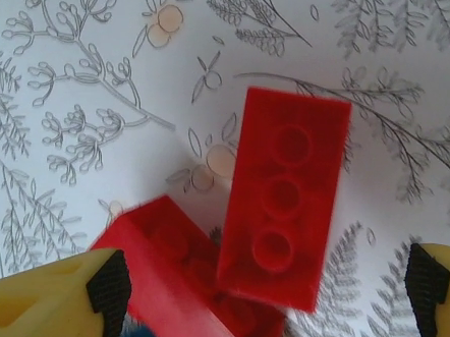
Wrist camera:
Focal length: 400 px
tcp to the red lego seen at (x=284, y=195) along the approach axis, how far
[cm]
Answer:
Something like 2.8 cm.
